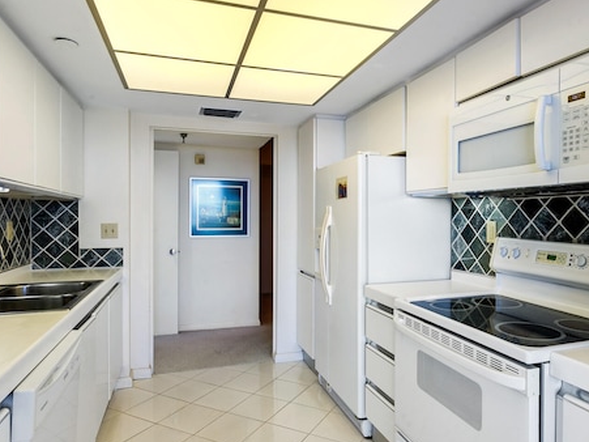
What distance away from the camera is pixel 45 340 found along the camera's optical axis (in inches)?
53.9

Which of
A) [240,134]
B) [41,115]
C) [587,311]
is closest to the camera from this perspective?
[587,311]

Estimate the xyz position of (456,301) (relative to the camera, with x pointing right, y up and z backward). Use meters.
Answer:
(0.75, -0.37, -1.80)

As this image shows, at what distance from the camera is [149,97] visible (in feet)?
9.61

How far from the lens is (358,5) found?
1.66 meters

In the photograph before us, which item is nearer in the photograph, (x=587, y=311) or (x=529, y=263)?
(x=587, y=311)

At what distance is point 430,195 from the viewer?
7.41 ft

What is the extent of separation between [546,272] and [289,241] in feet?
7.57

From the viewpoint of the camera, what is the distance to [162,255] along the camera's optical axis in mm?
4409

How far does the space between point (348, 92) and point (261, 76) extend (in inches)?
23.3

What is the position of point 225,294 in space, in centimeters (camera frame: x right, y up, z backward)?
(-80, -87, -476)

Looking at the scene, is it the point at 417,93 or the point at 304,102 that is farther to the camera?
the point at 304,102

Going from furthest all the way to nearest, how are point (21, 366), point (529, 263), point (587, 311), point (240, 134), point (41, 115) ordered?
point (240, 134) > point (41, 115) > point (529, 263) > point (587, 311) > point (21, 366)

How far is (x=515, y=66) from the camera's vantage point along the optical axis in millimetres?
1583

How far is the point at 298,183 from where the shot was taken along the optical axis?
3.67m

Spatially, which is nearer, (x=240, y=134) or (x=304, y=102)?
(x=304, y=102)

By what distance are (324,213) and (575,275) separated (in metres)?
1.63

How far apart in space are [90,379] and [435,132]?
2136 millimetres

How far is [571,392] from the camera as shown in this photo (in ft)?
3.45

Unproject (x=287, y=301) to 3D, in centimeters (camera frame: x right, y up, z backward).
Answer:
(-5, -73, -366)

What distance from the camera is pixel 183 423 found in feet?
8.31

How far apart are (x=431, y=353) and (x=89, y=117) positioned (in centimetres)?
294

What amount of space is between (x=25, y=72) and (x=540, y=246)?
250 centimetres
